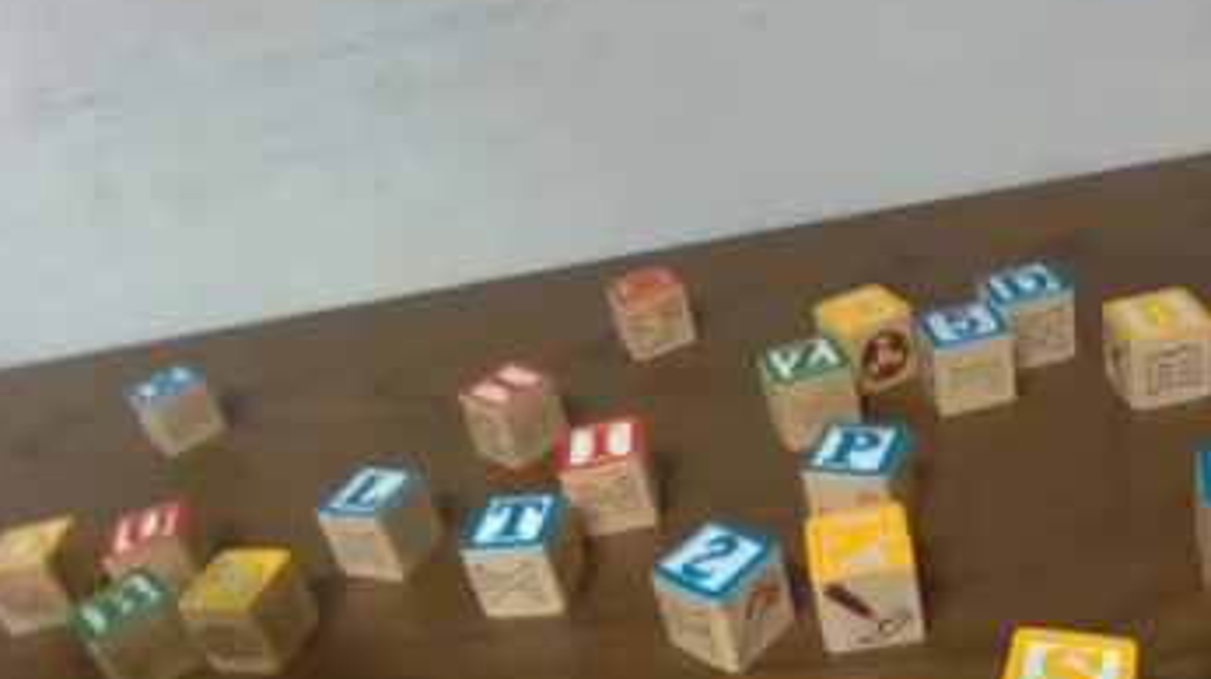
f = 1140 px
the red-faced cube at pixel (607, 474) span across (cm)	3
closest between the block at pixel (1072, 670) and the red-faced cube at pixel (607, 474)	block
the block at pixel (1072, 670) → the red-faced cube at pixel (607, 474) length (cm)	18
